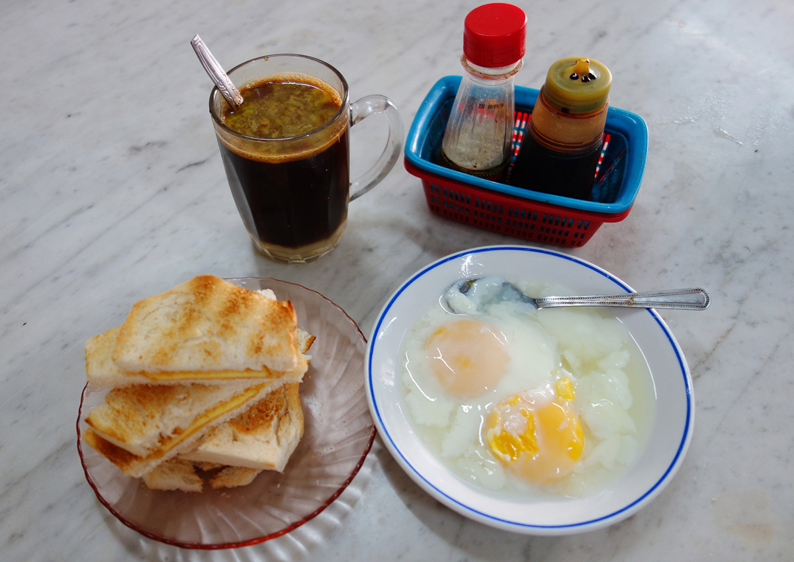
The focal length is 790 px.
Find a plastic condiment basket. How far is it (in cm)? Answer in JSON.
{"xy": [519, 200], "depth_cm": 46.3}
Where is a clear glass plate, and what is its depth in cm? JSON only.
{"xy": [270, 489], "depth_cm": 39.6}
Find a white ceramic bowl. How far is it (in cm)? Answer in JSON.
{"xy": [528, 510], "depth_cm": 38.2}
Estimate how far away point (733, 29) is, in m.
0.659
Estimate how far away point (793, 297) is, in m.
0.486
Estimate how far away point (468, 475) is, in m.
0.397
